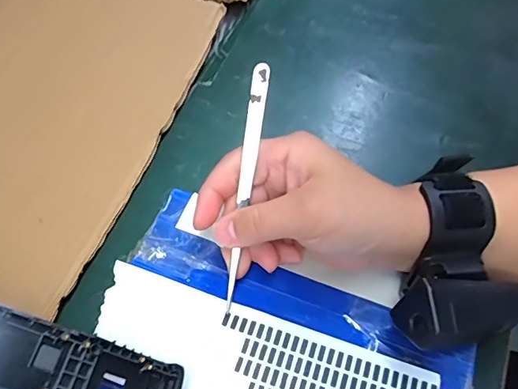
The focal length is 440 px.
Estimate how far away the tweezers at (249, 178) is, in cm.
24.2
